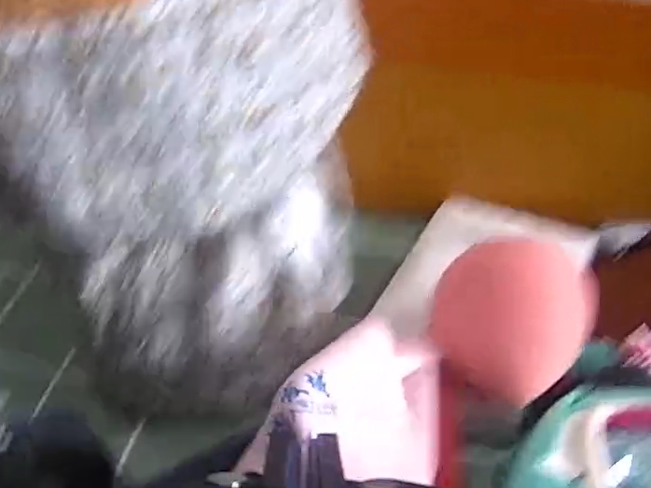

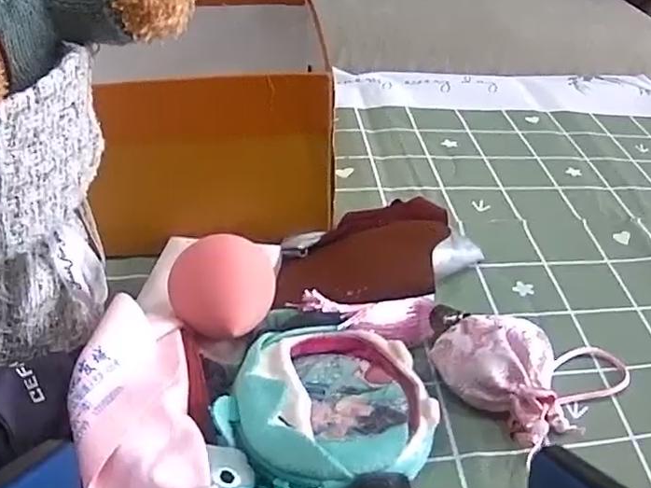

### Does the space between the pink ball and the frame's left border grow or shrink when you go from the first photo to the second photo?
Shrink

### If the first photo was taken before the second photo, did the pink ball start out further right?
Yes

